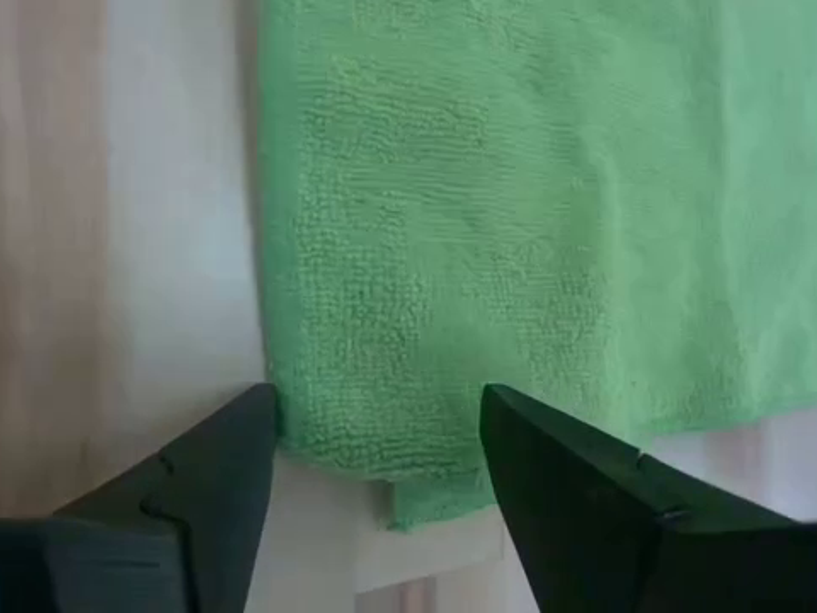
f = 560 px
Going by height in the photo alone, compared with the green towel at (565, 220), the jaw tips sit lower.
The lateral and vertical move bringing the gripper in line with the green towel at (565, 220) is 5 cm to the right and 3 cm up.
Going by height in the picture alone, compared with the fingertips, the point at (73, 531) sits lower.
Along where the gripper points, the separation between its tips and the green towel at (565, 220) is 5 cm.
